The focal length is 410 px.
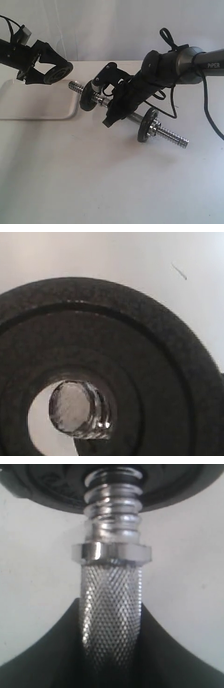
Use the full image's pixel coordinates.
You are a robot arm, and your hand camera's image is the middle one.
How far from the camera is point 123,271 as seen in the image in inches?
14.35

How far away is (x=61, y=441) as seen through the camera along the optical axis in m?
0.290

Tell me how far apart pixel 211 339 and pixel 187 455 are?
0.399 m

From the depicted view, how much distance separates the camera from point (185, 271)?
465 millimetres

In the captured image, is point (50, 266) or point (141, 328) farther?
point (50, 266)

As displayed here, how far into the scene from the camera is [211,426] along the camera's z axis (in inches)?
4.48

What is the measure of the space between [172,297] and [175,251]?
2.18 inches

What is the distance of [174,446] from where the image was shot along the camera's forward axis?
0.370 ft

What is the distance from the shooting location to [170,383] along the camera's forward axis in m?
0.116

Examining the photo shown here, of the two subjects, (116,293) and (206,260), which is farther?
(206,260)

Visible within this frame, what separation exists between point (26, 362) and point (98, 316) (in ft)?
0.078

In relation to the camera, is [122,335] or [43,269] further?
[43,269]

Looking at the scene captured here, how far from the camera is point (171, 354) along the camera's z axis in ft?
0.381

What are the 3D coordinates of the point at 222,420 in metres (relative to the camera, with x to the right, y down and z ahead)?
(0.028, 0.020, 0.115)

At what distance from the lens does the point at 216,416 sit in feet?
0.376

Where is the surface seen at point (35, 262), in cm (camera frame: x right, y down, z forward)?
(-5.2, -5.6, 27.9)

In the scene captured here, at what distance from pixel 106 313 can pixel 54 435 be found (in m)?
0.186
